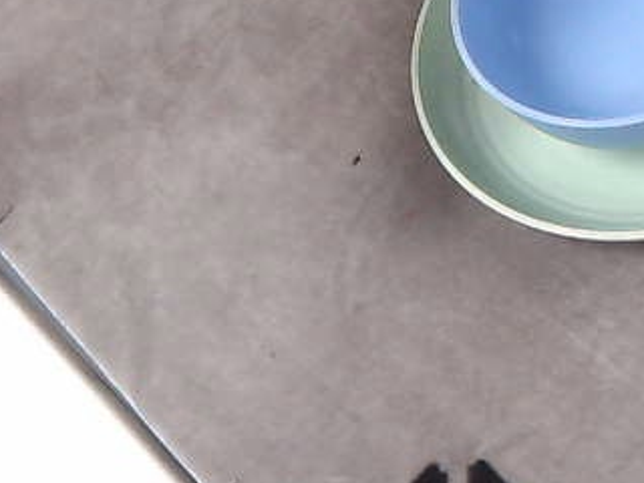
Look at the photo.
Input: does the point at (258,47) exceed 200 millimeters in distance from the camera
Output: yes
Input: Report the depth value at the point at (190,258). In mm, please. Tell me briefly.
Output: 451 millimeters or so.
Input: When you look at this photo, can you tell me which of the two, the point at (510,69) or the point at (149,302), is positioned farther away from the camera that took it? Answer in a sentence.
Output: The more distant is the point at (149,302).
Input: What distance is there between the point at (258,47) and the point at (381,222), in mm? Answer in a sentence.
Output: It's about 137 millimeters.
